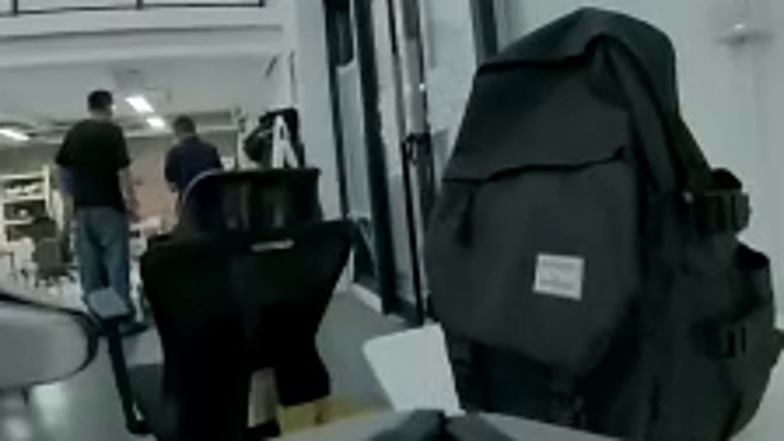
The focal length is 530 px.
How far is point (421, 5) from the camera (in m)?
2.854
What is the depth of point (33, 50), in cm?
442.4
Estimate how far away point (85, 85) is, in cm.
542.5
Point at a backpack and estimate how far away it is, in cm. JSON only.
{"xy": [589, 239], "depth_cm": 38.8}
